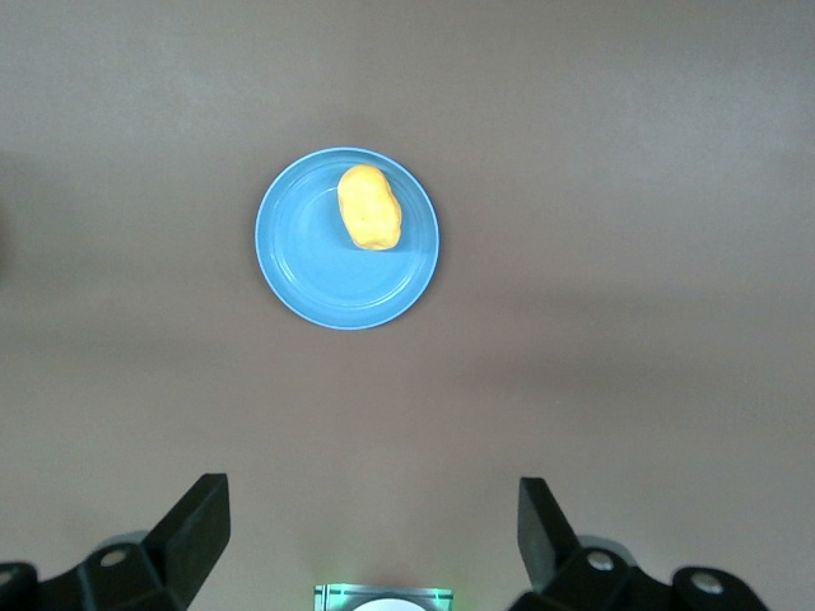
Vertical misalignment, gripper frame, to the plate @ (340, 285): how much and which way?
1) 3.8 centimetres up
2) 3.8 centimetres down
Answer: 1
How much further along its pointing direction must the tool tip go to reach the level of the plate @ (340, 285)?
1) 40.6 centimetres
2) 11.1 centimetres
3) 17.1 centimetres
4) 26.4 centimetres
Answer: 1
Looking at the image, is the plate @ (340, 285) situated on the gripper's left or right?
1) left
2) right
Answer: 1
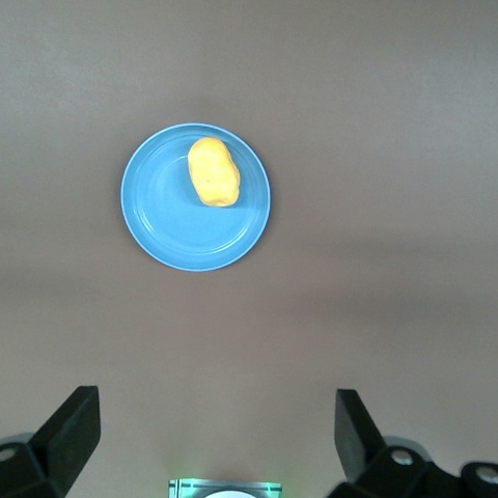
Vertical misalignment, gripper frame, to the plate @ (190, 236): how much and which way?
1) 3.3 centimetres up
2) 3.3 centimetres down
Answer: 1
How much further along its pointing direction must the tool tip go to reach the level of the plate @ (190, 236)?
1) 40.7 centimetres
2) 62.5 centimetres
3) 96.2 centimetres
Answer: 1
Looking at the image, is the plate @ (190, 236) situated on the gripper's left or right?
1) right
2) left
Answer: 2
